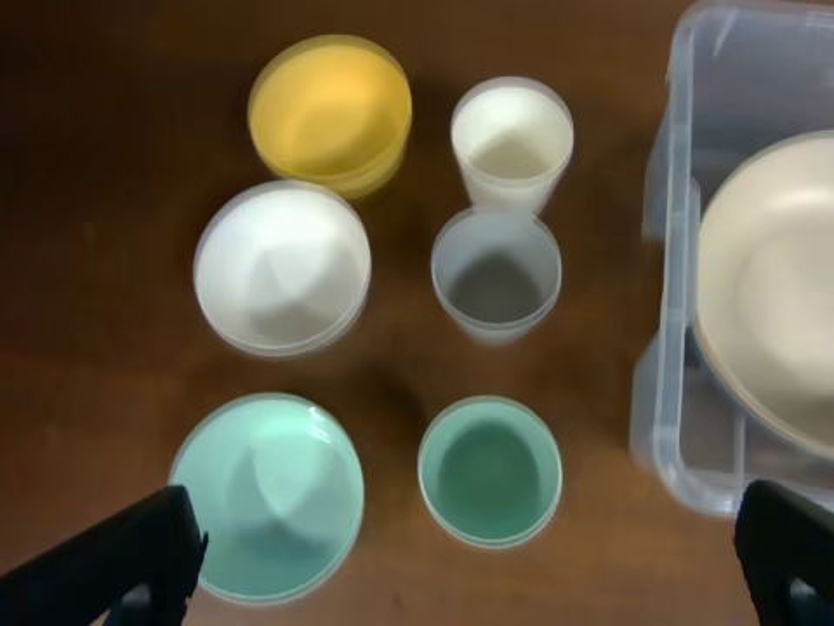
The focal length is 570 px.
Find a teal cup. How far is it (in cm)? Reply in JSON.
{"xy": [490, 459], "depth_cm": 36.3}
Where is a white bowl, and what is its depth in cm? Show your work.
Position in the image: (282, 258)
Edges: (195, 268), (369, 268)
Span in the image = 369 - 195 = 174 px
Actual span ≈ 11.9 cm
Depth = focal length · actual span / span in the image = 570 · 11.9 / 174 = 39.0 cm
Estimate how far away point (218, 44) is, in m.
0.49
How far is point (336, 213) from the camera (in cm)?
40.2
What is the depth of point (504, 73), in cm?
47.6
